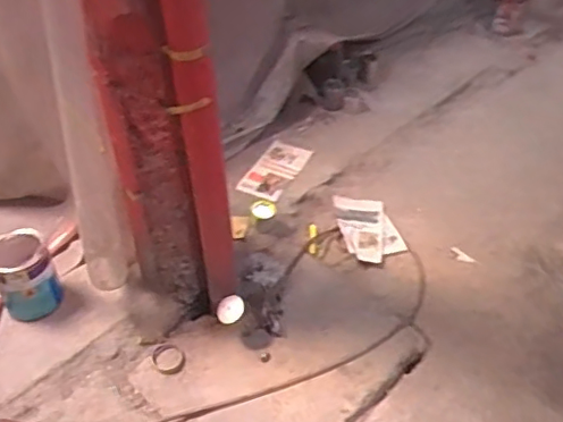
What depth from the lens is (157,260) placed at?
5.195 ft

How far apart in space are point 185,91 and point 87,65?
8.01 inches

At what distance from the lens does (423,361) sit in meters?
1.679

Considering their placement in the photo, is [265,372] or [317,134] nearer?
[265,372]

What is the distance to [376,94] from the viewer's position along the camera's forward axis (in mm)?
2346

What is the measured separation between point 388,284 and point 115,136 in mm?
892

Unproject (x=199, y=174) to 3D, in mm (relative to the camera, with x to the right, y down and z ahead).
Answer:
(-170, -76, 1346)

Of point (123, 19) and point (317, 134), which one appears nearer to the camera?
point (123, 19)

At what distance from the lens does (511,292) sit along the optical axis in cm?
184.9

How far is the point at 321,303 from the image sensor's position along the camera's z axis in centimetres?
176.9

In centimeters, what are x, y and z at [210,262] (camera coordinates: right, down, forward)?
(-16.8, 12.2, 153.9)

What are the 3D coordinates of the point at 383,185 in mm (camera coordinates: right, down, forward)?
(321, -81, 2074)

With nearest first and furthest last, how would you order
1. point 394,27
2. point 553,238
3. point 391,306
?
point 391,306 → point 553,238 → point 394,27

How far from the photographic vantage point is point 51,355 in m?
1.639

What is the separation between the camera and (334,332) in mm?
1704

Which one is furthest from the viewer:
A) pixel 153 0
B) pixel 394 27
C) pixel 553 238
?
pixel 394 27

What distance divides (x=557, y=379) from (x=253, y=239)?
33.92 inches

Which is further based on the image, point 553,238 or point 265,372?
point 553,238

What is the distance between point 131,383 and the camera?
1.554 m

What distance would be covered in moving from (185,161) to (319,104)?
935 mm

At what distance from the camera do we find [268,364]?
5.340 feet

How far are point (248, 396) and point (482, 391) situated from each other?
0.584 metres

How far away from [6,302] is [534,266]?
4.738 ft
